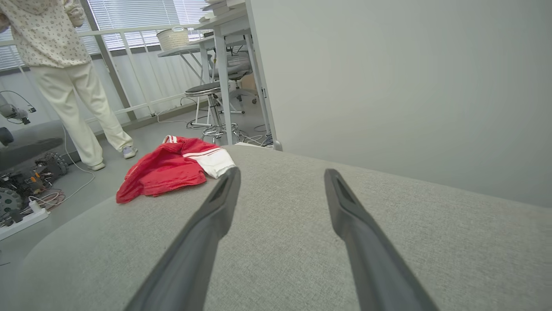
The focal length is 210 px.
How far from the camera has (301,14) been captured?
0.565 metres

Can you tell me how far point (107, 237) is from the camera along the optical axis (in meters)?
0.333

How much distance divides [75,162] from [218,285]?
241.0 cm

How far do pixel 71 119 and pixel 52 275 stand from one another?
1.542 metres

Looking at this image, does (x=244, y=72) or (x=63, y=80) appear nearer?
(x=63, y=80)

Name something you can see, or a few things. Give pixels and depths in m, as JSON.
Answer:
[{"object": "person", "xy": [65, 65], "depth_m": 1.193}]

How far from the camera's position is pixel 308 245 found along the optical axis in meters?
0.241

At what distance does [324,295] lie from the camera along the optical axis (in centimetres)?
19.0

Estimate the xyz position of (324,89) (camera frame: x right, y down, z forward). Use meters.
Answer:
(0.145, -0.192, 0.622)

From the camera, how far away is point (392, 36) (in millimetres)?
447

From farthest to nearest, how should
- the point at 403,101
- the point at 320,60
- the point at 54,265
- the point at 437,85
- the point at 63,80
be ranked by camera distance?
the point at 63,80
the point at 320,60
the point at 403,101
the point at 437,85
the point at 54,265

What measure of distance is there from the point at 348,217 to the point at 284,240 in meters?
0.193

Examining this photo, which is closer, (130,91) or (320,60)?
(320,60)

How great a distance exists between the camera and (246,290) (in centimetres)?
20.9

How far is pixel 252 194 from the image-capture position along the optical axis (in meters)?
0.353

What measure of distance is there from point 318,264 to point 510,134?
17.90 inches

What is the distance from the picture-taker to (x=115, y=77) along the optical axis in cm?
253.8

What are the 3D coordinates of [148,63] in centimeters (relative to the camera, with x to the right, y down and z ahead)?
(-170.5, -121.5, 277.7)
